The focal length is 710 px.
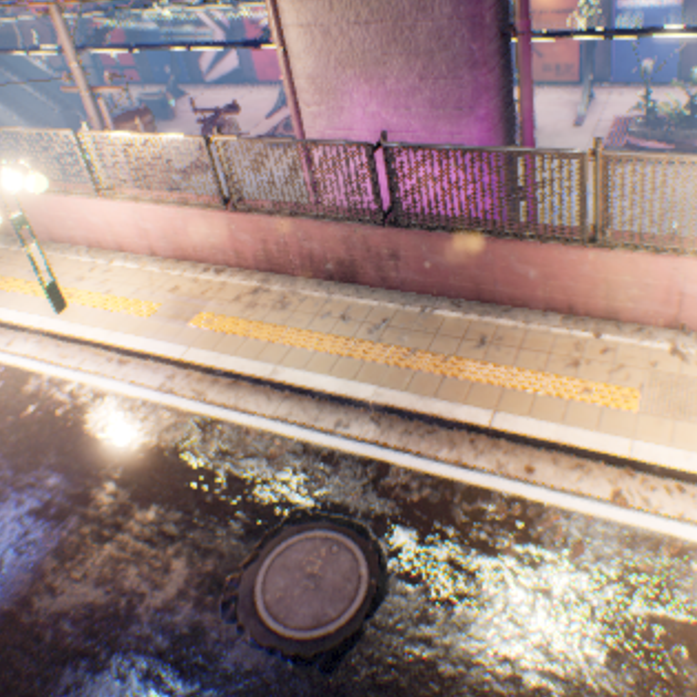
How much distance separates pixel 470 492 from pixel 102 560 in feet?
12.2

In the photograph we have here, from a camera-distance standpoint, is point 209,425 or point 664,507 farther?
point 209,425

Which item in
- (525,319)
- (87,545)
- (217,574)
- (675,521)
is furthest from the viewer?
(525,319)

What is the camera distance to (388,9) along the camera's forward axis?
871 cm

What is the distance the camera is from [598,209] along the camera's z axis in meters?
7.69

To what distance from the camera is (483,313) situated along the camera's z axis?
9.01m

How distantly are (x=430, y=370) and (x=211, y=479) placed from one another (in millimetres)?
2726

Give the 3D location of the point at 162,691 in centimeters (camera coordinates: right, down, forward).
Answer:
(-153, 275, 640)

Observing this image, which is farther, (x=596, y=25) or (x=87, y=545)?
(x=596, y=25)

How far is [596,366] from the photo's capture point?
7992 millimetres

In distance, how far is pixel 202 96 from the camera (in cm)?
3654

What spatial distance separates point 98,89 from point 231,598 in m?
9.97

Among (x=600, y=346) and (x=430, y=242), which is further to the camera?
(x=430, y=242)

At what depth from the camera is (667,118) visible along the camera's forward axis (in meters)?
23.4

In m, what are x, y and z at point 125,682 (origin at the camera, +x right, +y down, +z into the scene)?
(-1.87, 2.73, 6.52)

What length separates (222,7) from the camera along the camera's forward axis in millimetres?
21923

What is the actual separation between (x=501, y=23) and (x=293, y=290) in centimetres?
470

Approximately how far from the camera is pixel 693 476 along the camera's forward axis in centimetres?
683

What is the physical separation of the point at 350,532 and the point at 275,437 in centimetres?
161

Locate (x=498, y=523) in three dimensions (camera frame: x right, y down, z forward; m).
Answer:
(1.42, 1.57, 6.99)

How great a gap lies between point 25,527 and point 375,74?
7000 millimetres

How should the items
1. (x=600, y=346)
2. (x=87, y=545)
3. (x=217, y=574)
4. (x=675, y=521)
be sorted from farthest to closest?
(x=600, y=346), (x=87, y=545), (x=217, y=574), (x=675, y=521)

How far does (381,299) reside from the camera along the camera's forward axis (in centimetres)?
960
